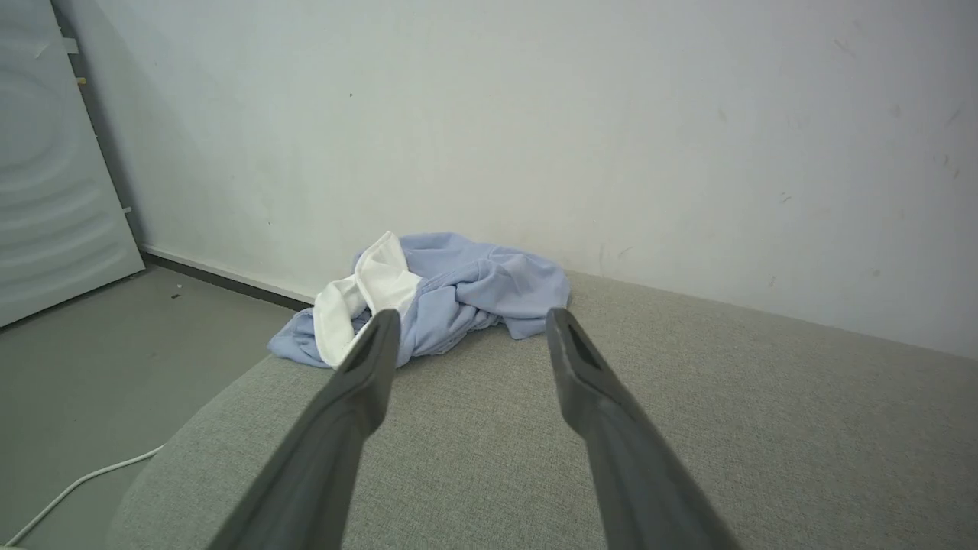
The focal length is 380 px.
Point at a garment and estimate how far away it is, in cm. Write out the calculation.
Pixel: (460, 285)
Edge pixels: (316, 299), (569, 297)
Span in pixels = √((569 - 316)² + (299 - 297)²) = 253 px
Real span ≈ 26.8 cm
Distance from the camera = focal length · real span / span in pixels = 380 · 26.8 / 253 = 40.3 cm
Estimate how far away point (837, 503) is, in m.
0.23
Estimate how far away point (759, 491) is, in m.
0.24
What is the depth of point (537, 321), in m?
0.38
